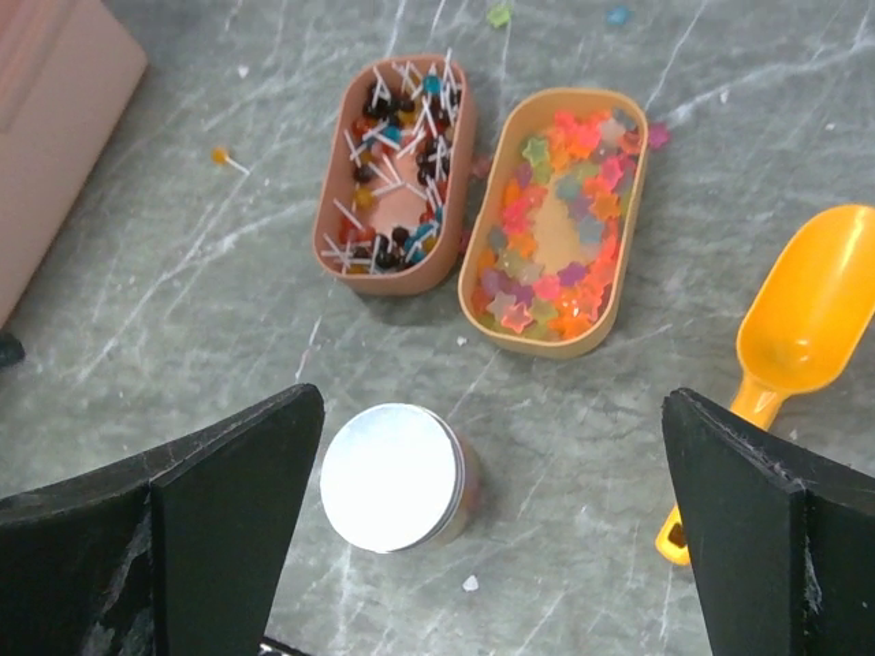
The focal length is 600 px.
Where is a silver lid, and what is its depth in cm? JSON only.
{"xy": [390, 476], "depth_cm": 33.4}
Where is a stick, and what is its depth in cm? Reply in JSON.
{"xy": [218, 156], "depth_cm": 52.1}
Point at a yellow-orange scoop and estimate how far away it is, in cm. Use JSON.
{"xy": [814, 308], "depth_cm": 34.9}
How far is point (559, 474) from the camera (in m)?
0.378
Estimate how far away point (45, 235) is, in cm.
52.5
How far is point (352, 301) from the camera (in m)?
0.453
